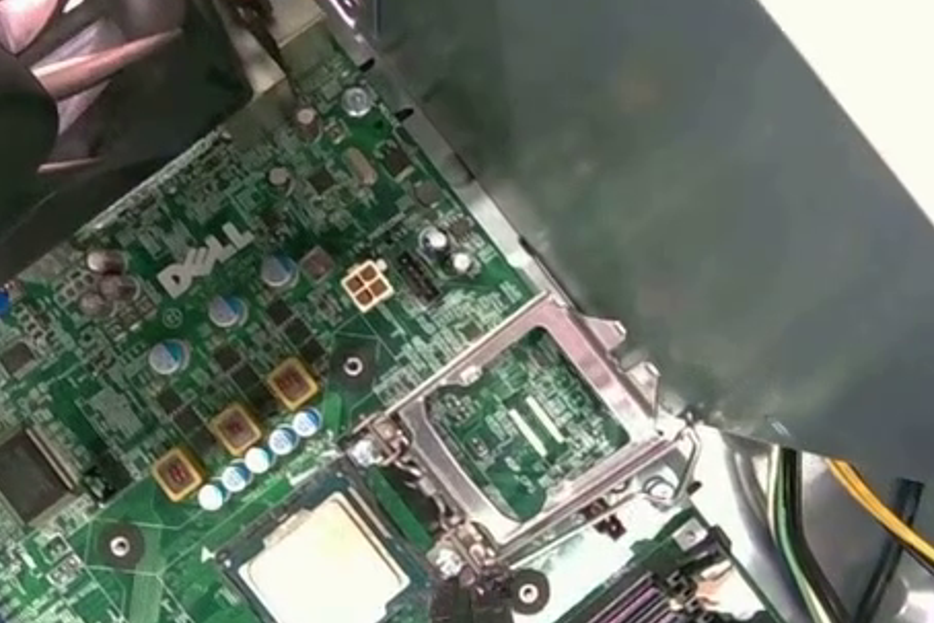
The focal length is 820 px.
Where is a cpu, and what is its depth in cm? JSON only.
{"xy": [321, 576], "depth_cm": 20.5}
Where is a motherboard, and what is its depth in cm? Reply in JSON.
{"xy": [70, 422], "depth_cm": 20.9}
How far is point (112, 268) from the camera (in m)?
0.206
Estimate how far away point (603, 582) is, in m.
0.215
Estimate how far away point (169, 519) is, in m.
0.209
